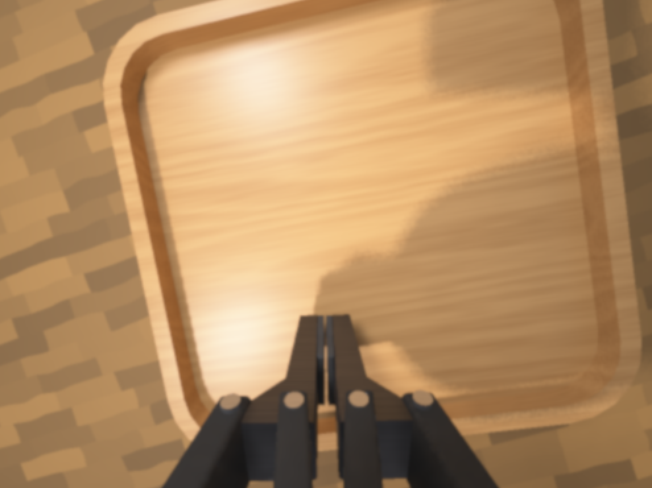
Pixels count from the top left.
- camera to the tray at (382, 197) distance pls
- approximately 11.8 centimetres
- Distance of the spot at (349, 281) from the lens?
- approximately 12.2 centimetres
- As seen in the photo, which lies farther from the camera: the spot at (619, 321) or the spot at (391, 409)?
- the spot at (619, 321)
- So how far away from us is the spot at (50, 112) in this picture?
- approximately 12.8 centimetres
- what depth is the spot at (155, 187) at
- approximately 12.4 centimetres
- What's the as-the-crow-flies distance from the tray at (382, 197) to the spot at (391, 409)?
- approximately 7.4 centimetres
